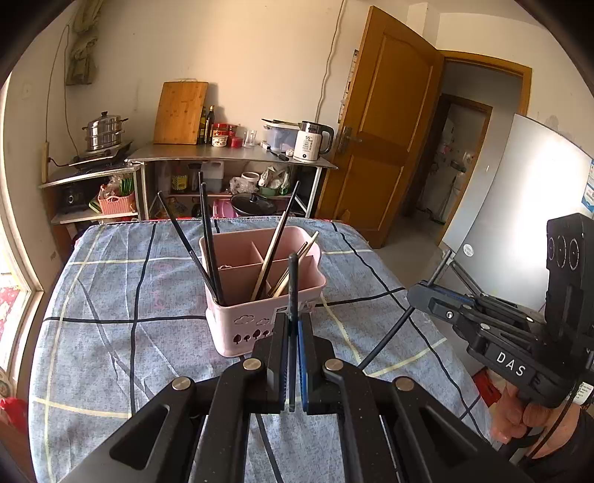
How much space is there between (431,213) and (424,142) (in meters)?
2.159

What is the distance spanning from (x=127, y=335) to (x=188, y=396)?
0.301 meters

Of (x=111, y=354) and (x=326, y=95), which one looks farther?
(x=326, y=95)

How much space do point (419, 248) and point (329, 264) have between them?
90.10 inches

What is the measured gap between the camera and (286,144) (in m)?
1.321

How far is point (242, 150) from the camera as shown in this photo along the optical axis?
125.3 centimetres

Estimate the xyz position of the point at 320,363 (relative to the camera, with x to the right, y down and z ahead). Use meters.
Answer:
(0.010, 0.040, 0.082)

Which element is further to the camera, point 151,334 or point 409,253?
point 409,253

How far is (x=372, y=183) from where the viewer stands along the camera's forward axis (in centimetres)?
157.8

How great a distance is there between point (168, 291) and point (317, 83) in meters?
1.671

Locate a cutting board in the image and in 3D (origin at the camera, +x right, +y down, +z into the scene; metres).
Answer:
(182, 110), at (-0.707, -0.944, 1.087)

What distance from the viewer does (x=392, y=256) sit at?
2.044 m

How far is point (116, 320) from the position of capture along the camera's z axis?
0.272 m

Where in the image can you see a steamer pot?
[103,130]

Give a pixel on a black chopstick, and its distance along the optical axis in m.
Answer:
(294, 281), 0.139 m

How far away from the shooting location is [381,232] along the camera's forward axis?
1.951m

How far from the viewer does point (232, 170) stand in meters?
1.490

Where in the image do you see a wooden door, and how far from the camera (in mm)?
(386,130), 1313 mm

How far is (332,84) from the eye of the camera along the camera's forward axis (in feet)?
4.305

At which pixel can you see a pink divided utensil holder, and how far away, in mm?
[237,326], 260 mm

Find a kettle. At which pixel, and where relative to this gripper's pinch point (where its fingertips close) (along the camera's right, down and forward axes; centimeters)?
(311,142), offset (9.6, -69.0, 101.4)

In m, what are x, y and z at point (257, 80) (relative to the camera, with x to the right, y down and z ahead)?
(-0.244, -1.202, 1.163)

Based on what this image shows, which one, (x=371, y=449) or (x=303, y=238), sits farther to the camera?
(x=303, y=238)
